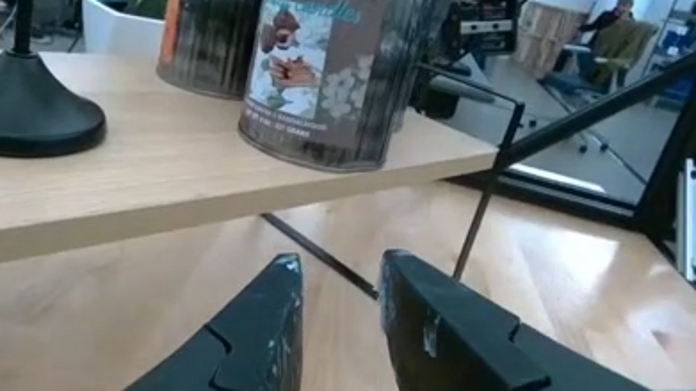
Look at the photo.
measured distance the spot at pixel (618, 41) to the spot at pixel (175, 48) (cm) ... 450
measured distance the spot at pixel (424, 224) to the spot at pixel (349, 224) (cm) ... 9
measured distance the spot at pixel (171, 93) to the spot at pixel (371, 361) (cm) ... 22
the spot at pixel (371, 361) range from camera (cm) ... 39
